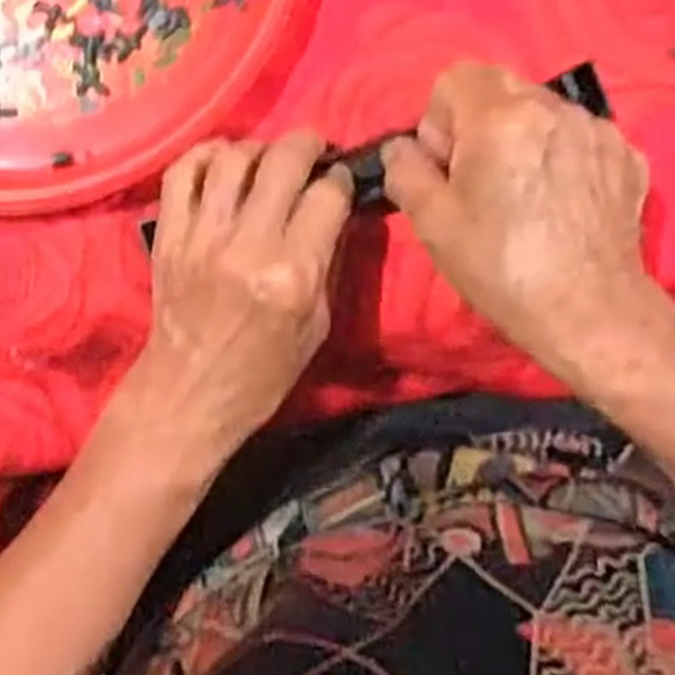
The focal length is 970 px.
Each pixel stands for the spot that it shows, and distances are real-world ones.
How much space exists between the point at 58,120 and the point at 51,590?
0.649 feet

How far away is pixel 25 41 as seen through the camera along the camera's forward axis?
40.7 centimetres

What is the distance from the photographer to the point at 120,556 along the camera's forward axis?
37.9 cm

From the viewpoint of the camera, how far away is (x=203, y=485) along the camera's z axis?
0.384m

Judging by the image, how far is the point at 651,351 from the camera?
34.2cm

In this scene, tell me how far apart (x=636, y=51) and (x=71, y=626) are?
1.081 ft

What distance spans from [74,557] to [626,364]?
0.699 ft

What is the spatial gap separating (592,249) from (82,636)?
234 millimetres

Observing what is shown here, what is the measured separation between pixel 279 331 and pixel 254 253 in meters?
0.030

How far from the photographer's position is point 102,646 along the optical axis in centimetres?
37.9

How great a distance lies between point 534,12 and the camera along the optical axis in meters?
0.418

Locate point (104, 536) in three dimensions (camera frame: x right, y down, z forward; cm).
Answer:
(-9.1, 7.6, 37.8)

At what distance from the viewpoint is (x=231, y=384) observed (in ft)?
1.208

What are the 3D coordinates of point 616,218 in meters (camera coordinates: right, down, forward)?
(0.093, -0.042, 0.347)

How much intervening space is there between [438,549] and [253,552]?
0.333 feet

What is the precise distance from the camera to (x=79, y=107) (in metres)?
0.415

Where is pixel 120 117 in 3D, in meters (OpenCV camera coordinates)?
(-0.097, -0.098, 0.417)

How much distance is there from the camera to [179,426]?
0.371 metres
